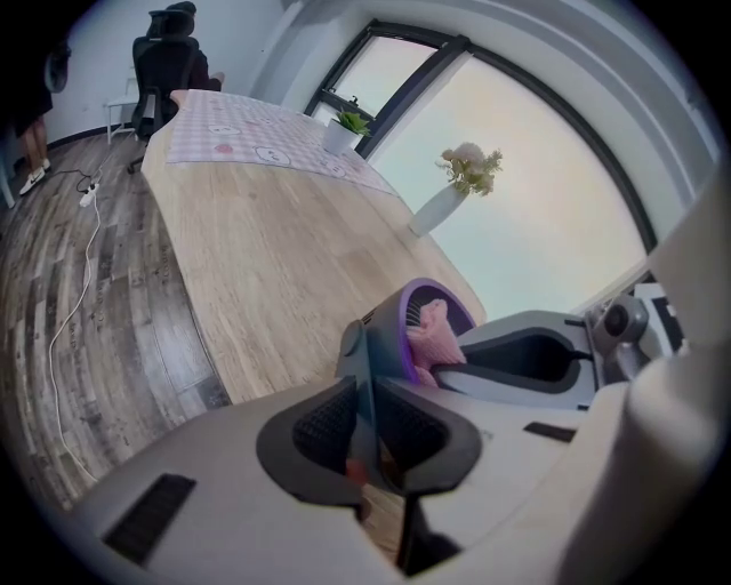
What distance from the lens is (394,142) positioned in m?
0.953

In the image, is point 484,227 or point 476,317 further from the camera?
point 484,227

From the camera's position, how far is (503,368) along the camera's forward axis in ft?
0.334

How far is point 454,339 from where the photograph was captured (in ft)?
0.317

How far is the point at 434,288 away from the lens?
0.550ft

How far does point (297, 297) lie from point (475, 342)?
0.546 feet

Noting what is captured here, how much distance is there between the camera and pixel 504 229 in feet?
2.434

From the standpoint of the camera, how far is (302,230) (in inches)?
9.03

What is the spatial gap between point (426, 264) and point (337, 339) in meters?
0.346

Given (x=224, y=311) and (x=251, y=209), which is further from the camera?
(x=251, y=209)

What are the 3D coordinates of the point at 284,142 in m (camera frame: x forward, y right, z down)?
(0.351, -0.216, -0.405)

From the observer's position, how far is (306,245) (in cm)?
22.1

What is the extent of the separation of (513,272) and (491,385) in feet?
3.358

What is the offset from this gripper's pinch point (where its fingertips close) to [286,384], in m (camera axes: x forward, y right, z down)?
(0.019, -0.075, 0.025)

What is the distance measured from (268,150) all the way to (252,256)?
316mm

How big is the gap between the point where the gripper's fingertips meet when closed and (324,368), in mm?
69

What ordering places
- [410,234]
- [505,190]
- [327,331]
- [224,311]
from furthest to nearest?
[505,190] → [410,234] → [327,331] → [224,311]

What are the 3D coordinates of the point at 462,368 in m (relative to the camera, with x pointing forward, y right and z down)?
(0.092, 0.059, 0.046)

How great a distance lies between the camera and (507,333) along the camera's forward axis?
0.323 feet

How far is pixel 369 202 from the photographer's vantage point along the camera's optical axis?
1.401 ft

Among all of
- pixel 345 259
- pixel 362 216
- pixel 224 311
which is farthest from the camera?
pixel 362 216

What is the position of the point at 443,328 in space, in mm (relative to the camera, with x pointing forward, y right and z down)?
(95, 46, 21)

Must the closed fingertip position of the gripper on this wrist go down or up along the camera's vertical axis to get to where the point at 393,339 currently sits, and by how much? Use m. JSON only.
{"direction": "up", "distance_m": 0.020}

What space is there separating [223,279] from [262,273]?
0.129 ft

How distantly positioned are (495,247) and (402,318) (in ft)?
3.246

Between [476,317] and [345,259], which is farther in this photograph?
[476,317]

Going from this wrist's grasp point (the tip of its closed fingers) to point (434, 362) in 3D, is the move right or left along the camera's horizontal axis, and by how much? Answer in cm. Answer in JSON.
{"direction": "right", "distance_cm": 3.6}
